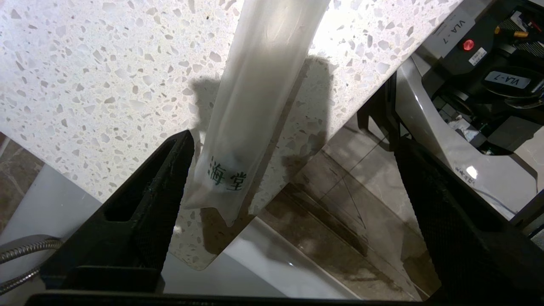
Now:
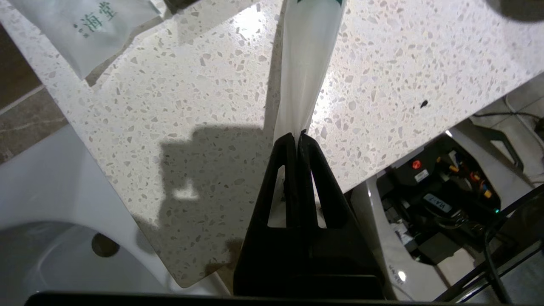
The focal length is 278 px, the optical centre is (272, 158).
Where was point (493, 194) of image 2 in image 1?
out of view
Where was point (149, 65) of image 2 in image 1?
[35, 14]
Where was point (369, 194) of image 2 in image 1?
[415, 97]
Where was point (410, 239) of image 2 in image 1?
[476, 133]
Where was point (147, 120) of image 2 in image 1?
[72, 92]
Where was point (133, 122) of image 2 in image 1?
[57, 99]
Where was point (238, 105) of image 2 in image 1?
[171, 28]
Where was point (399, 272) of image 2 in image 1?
[469, 171]
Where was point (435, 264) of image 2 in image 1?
[511, 152]
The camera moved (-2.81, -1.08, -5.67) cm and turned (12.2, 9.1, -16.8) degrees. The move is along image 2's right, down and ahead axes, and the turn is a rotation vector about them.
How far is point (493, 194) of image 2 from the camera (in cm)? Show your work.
Same point in image 1: out of view, so can't triangulate
Depth by eye ≈ 85.3 cm
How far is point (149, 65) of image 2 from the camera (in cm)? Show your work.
Same point in image 1: (35, 14)
Lens distortion: small
With the camera's turn undone = (35, 14) rotated by (-12.2, -9.1, 16.8) degrees = (30, 0)
Disparity in x = 30 − 149 = -119 px
Pixels from centre = 30 − 272 = -242 px
Depth = (focal length × move right − pixels from centre × move ahead) / disparity = (278 × (-2.81) − (-242) × (-5.67)) / (-119) = (-781.18 − 1372.14) / (-119) = -2153.32 / (-119) = 18.1 cm
